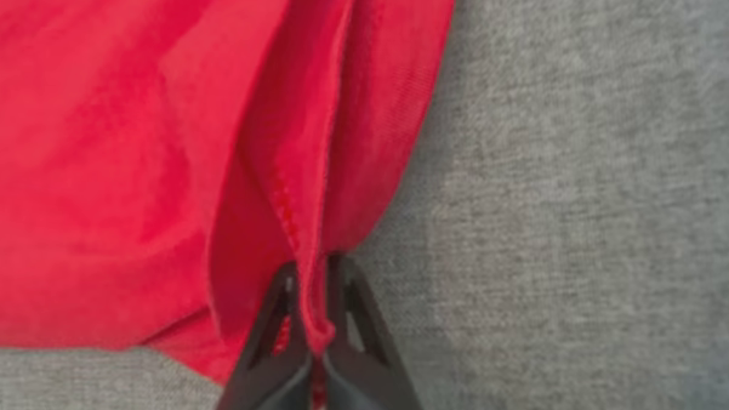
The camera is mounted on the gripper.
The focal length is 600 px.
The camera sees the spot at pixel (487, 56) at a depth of 10.9 cm.
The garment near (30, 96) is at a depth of 14.3 cm.
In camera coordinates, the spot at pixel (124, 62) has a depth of 13.0 cm.
